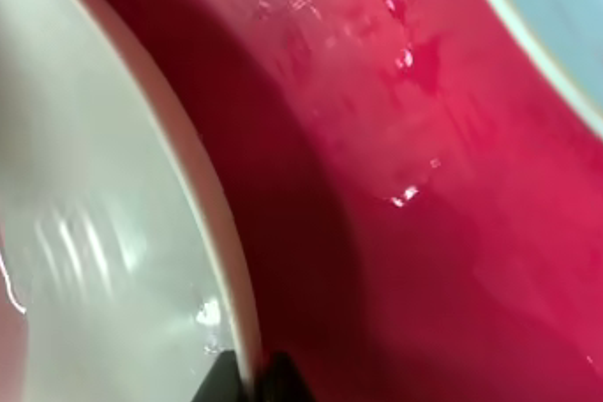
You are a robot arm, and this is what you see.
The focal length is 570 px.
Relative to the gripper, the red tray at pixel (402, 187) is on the right.
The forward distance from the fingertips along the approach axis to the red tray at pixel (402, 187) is 0.007 m.
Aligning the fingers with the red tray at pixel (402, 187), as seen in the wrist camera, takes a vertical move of 0.032 m up.
